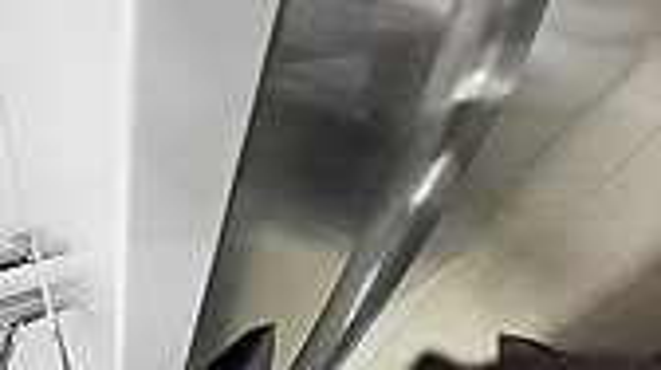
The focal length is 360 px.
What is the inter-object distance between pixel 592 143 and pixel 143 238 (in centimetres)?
82.9

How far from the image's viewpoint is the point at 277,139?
16.3cm

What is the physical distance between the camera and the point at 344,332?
0.19m

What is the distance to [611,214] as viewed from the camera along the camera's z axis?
0.71 m

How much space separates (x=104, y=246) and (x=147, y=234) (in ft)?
0.11

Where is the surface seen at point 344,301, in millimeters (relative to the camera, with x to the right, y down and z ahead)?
(7, 59, 179)

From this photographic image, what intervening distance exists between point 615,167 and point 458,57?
0.76 metres

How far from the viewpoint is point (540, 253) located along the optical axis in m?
0.81

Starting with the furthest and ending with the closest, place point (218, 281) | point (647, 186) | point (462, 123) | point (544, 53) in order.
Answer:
point (647, 186) → point (544, 53) → point (218, 281) → point (462, 123)

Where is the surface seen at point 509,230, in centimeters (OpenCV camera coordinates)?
(42.9, 11.0, 84.8)

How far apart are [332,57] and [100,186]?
0.360ft

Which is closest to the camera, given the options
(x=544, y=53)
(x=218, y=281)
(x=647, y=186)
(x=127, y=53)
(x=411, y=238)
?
(x=127, y=53)

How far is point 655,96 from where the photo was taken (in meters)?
0.64

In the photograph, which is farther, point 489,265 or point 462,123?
point 489,265

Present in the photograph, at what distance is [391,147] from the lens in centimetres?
21.3

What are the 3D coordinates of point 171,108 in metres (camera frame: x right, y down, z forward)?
(-0.053, -0.026, 0.119)

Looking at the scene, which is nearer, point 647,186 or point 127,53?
point 127,53

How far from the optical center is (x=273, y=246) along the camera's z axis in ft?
0.72

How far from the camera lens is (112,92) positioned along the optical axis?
115mm

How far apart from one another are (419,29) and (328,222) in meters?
0.13

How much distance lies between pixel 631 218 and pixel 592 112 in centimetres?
22.0

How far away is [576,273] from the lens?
30.14 inches

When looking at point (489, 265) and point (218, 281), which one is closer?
point (218, 281)
